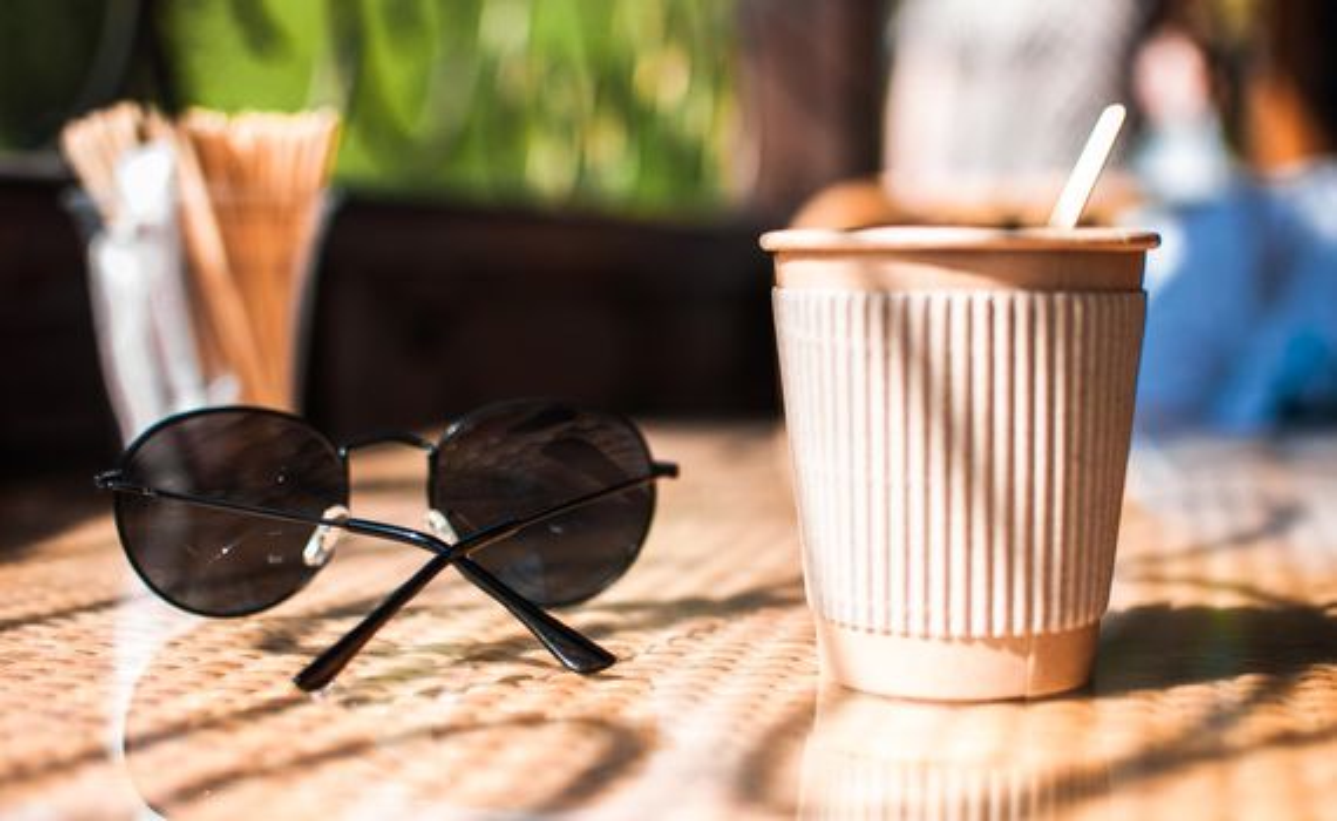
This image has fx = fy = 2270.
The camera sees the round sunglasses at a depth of 0.585 meters.
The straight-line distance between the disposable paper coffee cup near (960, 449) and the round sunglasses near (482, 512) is 0.146 meters.
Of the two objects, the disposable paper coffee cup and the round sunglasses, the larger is the round sunglasses.
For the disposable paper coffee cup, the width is 0.073 meters.
